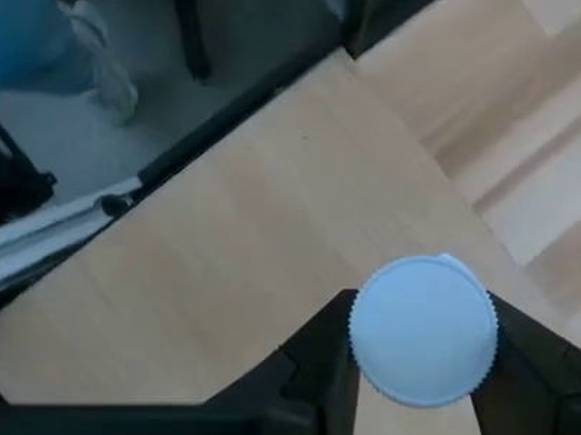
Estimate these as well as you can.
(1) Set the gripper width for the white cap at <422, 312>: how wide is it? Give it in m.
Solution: 0.026 metres
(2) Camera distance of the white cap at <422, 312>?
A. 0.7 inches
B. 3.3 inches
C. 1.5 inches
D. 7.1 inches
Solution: B
